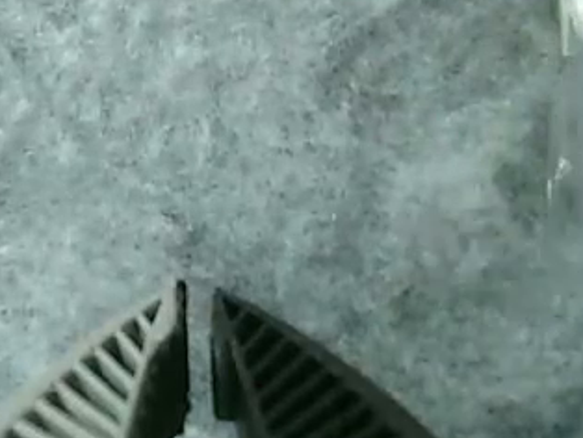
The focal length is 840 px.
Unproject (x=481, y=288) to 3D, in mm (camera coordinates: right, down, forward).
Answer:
(33, 12, 145)

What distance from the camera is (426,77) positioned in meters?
0.153

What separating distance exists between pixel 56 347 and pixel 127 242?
2.2cm

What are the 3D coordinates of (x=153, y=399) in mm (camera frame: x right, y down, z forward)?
(-18, 24, 109)

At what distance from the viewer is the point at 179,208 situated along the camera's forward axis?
0.151 metres

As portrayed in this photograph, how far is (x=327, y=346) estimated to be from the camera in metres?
0.144

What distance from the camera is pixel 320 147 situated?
0.151 metres

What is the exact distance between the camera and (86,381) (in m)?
0.111

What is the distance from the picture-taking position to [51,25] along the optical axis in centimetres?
15.9

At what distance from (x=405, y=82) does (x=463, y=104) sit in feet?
0.036

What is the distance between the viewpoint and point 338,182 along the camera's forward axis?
15.0 cm

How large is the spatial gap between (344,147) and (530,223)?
0.115 ft

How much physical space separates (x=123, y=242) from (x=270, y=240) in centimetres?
2.6

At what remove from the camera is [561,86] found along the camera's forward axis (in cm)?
15.1

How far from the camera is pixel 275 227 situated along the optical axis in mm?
149

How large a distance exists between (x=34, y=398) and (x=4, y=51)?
0.257 ft

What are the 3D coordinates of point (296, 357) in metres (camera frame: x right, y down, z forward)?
(0.001, 0.020, 0.118)

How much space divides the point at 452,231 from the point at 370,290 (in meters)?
0.018
